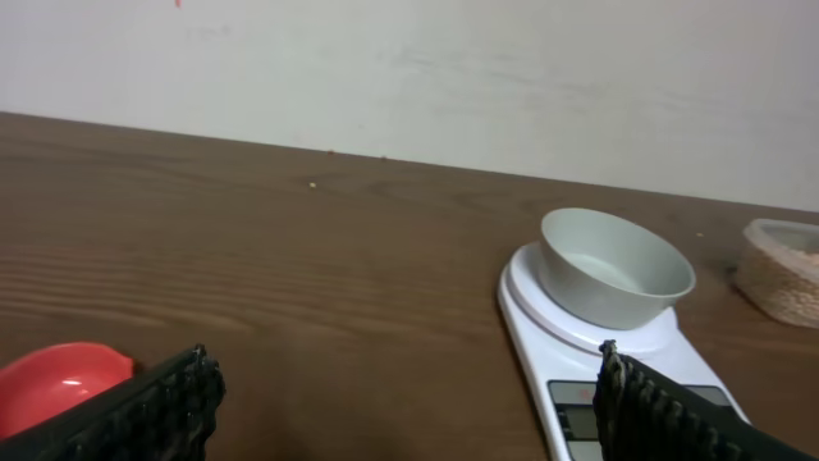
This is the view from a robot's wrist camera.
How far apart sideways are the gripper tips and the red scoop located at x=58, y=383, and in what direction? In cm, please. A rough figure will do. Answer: It comes to 20 cm to the left.
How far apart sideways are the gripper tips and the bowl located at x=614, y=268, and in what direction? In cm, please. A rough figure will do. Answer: It comes to 18 cm to the right.
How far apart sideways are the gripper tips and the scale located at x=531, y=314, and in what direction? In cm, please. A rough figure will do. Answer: It comes to 9 cm to the right.
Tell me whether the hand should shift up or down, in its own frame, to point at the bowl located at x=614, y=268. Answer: It's down.
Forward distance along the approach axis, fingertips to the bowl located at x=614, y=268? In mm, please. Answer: Approximately 254 mm.
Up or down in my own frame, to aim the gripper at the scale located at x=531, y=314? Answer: Move down.
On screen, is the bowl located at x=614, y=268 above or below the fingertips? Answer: In the frame, the bowl located at x=614, y=268 is above the fingertips.
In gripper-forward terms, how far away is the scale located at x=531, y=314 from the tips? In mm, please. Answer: Around 193 mm to go.
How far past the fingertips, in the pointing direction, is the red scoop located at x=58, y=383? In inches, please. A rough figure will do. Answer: 4 in from the fingertips.
